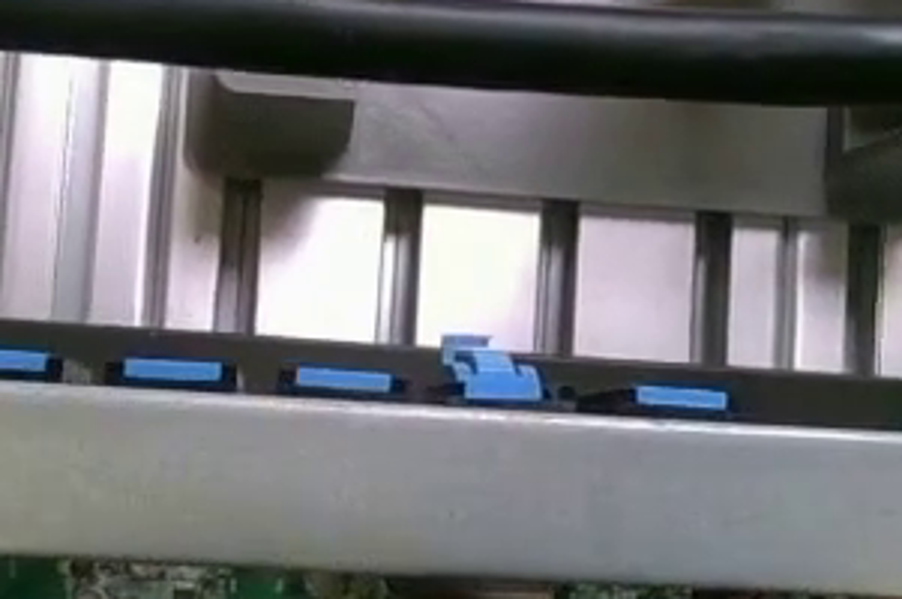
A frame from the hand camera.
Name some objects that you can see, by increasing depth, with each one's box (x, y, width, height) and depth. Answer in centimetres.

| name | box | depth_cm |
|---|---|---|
| blue clip | [120, 356, 111, 33] | 13.5 |
| blue clip | [288, 365, 114, 30] | 13.7 |
| blue clip | [632, 383, 96, 30] | 14.1 |
| blue clip | [441, 335, 104, 66] | 15.1 |

